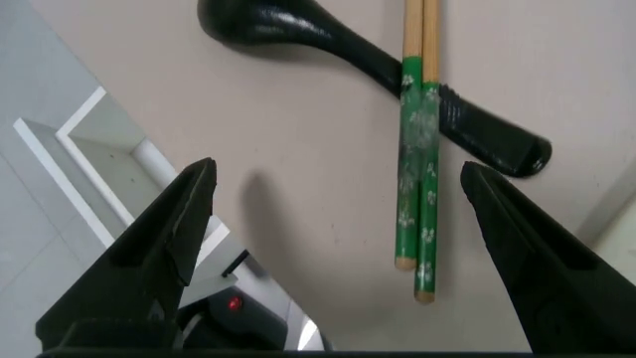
### The surface at (219,100) is it farther from camera than the black spoon at (297,36)? Reply YES or NO.
YES

### Camera-to-surface at (514,94) range, in centimetres? Number only.
16.3

### Estimate depth: the surface at (462,262). [centimetres] Number only.
15.3

### Checking: how far is the surface at (330,227) from my camera right now, in centimetres? Number only.
16.8

### please estimate depth for the surface at (387,259)
[centimetres] Number only.
16.0

### What's the distance to the surface at (279,169) from the camera position, in centimetres? Number only.
17.7

### What's the as-the-crow-flies distance from the black spoon at (297,36) to the surface at (246,109), in centimetres? Number only.
5.2

### How much distance separates the camera from the surface at (246,109), in centimetres? Number only.
18.5

